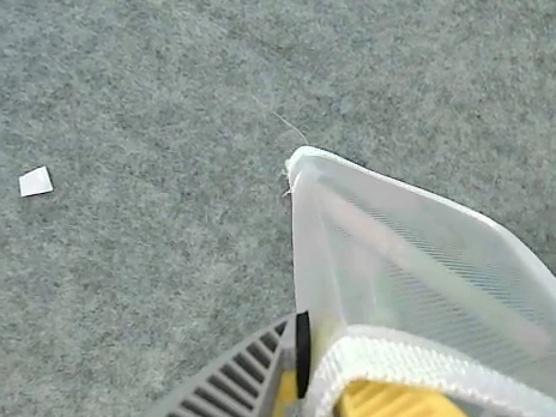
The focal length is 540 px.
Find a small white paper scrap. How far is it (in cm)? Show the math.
Pixel: (36, 180)
Endpoints: (19, 186), (50, 178)
Size in the image = sqrt((50 - 19)^2 + (186 - 178)^2) = 32 px
Actual size ≈ 1.5 cm
Distance from the camera = focal length * actual size / size in the image = 540 * 1.5 / 32 = 25.3 cm
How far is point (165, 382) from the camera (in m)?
0.27
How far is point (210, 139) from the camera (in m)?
0.29
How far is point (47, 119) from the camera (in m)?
0.28
